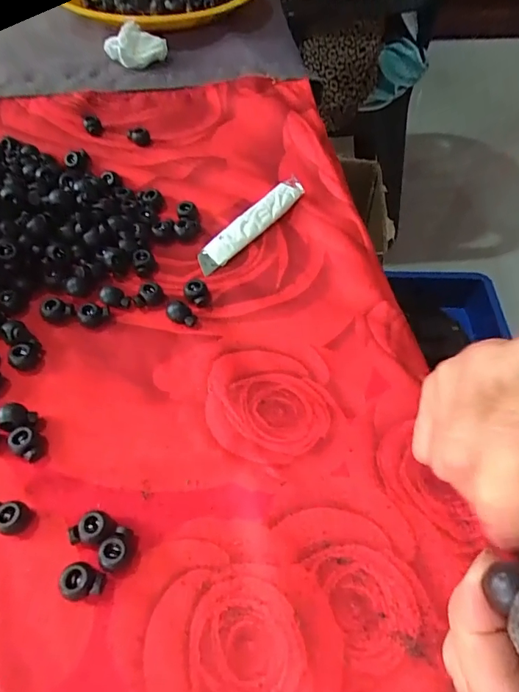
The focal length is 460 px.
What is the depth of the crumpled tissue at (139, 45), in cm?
49.5
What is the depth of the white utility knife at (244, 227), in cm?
33.7
